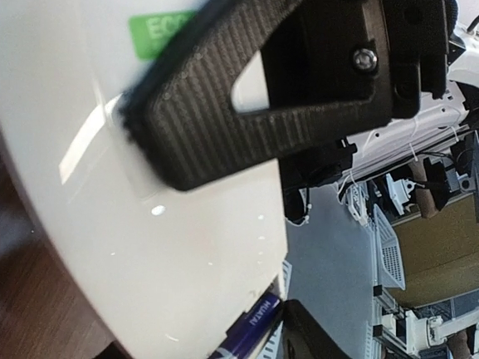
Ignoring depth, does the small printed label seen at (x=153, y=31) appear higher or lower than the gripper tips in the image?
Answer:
Higher.
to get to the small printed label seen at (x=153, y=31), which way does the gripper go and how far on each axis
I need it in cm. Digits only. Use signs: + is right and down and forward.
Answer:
[-1.0, -8.9, -2.4]
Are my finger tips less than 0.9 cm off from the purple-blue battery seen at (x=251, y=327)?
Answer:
Nope.
